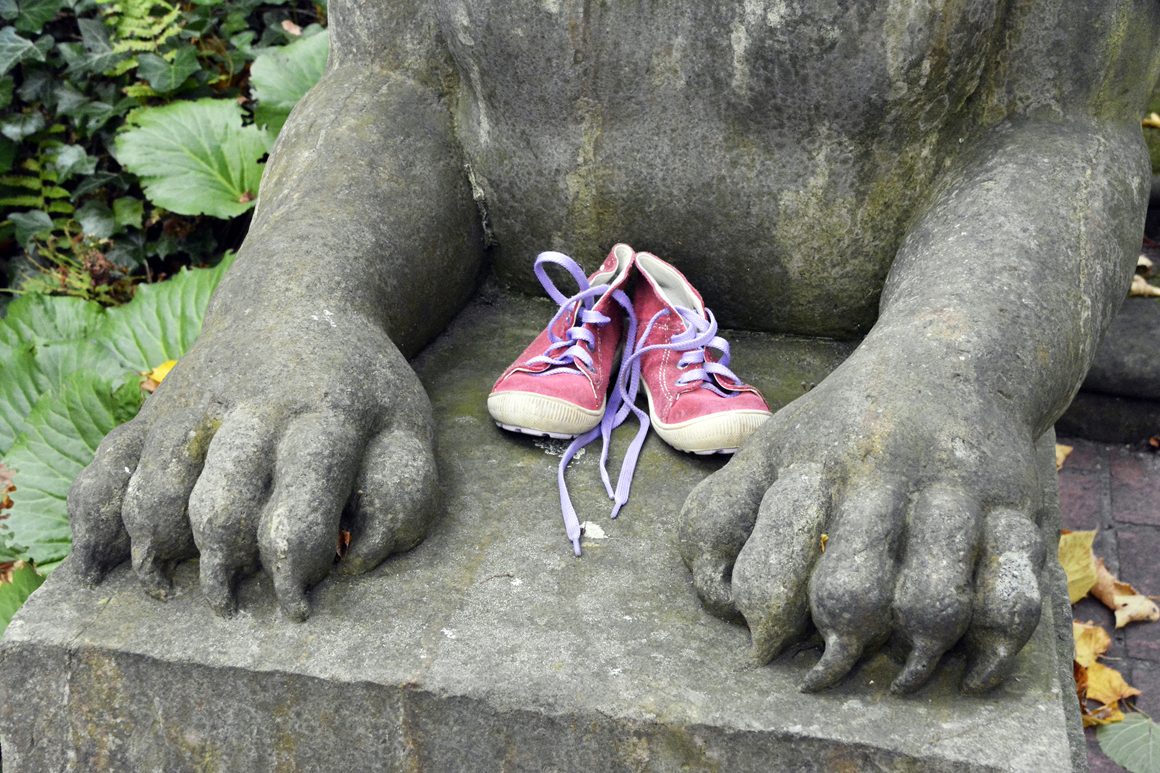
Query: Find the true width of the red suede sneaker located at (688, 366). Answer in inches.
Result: about 2.5 inches
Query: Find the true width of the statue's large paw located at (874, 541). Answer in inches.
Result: about 7.8 inches
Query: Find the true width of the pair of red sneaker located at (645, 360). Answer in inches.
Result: about 6.8 inches
